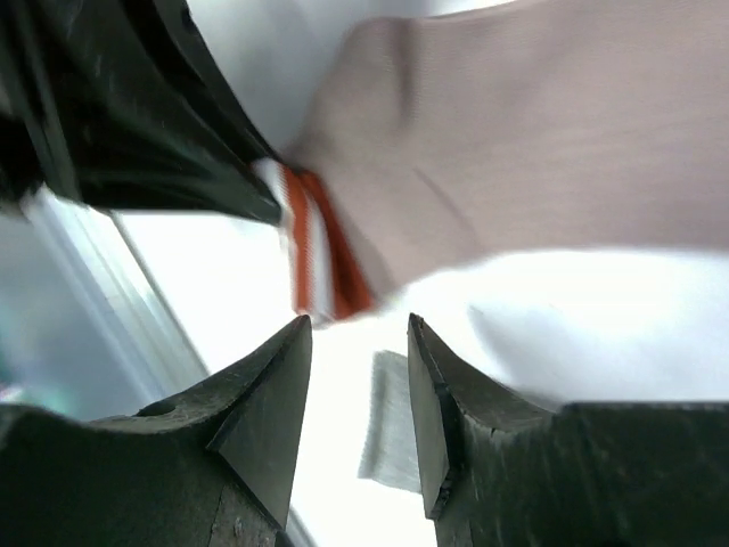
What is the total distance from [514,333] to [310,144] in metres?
0.121

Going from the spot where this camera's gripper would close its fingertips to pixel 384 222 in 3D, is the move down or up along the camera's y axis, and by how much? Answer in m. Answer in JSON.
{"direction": "up", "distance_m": 0.040}

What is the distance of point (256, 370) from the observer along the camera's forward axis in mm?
97

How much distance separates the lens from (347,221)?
205 mm

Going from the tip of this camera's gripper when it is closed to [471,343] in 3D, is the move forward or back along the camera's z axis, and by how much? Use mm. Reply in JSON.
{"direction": "forward", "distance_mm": 45}

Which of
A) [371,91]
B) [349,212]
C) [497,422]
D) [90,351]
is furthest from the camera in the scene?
[90,351]

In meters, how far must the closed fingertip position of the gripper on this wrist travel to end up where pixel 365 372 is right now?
0.091

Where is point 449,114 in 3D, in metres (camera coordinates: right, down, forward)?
(0.028, -0.058, 0.164)

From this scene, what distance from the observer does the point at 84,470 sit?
0.041 meters

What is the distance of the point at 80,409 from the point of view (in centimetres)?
47.5

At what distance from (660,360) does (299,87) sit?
0.584 ft

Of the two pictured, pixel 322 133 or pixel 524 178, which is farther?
pixel 322 133

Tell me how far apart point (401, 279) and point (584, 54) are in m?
0.110

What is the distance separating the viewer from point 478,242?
17.6 cm

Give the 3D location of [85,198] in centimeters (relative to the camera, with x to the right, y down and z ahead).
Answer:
(-10.8, -2.7, 16.6)

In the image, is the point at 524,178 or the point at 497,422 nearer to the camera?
the point at 497,422

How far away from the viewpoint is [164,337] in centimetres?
32.6

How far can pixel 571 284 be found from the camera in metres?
0.163

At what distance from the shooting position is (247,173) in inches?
6.75

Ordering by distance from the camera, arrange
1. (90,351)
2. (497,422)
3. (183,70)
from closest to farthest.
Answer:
(497,422) < (183,70) < (90,351)

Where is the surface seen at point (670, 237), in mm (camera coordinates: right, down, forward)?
(94, -11, 141)

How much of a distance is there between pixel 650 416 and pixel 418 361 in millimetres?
79

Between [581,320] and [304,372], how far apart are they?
0.103 m

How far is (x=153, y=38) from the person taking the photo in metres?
0.142

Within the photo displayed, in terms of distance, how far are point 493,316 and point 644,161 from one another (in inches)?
3.07

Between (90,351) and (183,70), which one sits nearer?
(183,70)

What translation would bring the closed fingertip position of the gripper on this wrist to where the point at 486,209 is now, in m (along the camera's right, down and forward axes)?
(0.048, -0.042, 0.021)
